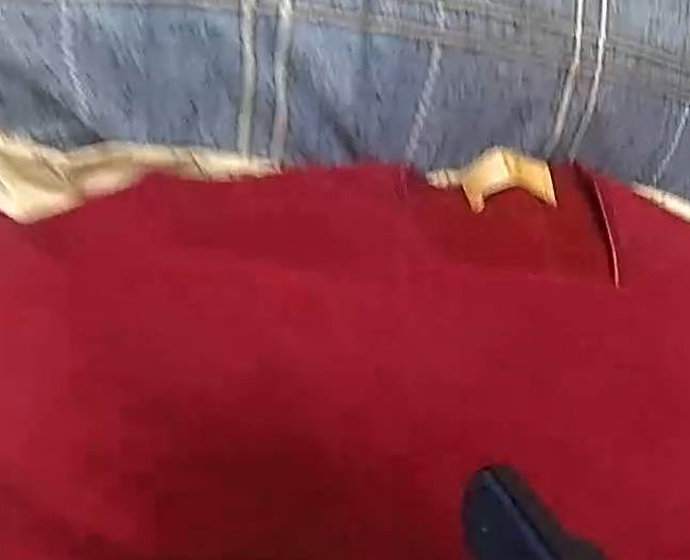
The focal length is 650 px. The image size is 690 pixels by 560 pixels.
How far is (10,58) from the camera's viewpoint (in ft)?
0.696

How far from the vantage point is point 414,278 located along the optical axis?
0.221 metres

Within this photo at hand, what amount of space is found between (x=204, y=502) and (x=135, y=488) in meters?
0.016

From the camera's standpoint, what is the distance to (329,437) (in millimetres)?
160

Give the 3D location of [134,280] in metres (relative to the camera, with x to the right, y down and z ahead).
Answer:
(-0.060, 0.000, 0.182)

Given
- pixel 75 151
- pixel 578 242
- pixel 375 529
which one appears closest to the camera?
pixel 375 529

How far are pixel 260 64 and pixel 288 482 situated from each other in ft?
0.544

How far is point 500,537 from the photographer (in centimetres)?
10.1

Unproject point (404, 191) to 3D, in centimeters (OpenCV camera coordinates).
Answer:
(2.6, -3.7, 27.2)

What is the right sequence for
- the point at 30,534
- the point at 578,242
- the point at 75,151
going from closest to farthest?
the point at 30,534
the point at 75,151
the point at 578,242

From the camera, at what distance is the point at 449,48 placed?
264 mm

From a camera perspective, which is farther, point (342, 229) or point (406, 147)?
point (406, 147)

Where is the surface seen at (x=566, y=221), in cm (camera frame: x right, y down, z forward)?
(9.9, -2.5, 27.8)

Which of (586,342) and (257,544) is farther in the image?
(586,342)

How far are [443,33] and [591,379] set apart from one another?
0.495ft

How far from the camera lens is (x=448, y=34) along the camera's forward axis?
261 mm

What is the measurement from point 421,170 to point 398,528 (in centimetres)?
18.4

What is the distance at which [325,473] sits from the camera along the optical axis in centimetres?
15.3

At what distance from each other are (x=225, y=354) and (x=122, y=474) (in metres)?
0.042

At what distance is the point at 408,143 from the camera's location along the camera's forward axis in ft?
0.937

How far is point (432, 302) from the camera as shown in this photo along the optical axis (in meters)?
0.206

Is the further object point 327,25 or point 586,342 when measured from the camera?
point 327,25

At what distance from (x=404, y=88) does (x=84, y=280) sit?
16.0cm
